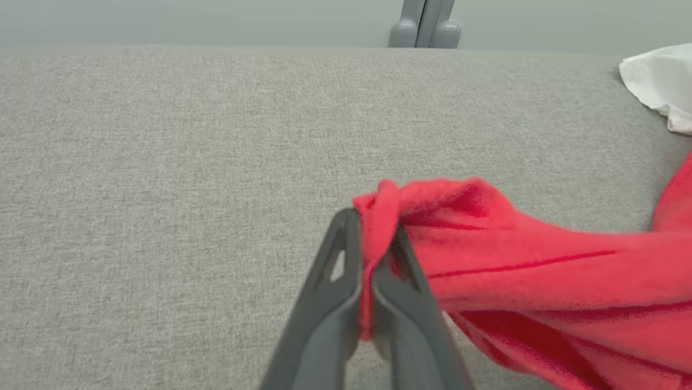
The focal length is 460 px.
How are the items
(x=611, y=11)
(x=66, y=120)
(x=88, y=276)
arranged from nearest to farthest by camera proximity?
(x=88, y=276)
(x=66, y=120)
(x=611, y=11)

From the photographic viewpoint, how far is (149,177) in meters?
0.247

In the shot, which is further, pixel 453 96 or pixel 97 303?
pixel 453 96

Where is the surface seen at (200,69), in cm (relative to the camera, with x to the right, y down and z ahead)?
(-10.3, -8.9, 32.5)

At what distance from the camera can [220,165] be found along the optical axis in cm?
25.7

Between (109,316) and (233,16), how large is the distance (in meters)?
0.523

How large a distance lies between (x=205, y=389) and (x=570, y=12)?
2.442 feet

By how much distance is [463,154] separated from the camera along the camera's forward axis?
0.931 feet

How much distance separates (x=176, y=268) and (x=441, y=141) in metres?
0.175

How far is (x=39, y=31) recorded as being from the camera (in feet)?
1.955

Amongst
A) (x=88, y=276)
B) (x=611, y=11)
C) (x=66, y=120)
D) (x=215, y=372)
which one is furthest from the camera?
(x=611, y=11)

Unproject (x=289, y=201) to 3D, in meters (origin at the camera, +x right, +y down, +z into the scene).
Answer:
(-0.030, 0.003, 0.244)

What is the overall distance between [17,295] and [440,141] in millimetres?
238

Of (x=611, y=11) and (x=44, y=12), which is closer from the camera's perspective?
(x=44, y=12)

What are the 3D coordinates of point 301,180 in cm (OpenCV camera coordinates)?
(-2.5, -0.9, 25.5)

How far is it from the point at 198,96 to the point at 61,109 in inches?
3.23

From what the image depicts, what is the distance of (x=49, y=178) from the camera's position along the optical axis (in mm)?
240

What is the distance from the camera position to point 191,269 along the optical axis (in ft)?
0.696

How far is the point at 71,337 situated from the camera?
0.187m

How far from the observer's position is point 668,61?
1.139 ft

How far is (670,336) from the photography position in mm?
129

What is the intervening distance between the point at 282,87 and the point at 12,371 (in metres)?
0.220

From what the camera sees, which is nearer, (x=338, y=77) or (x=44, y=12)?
(x=338, y=77)
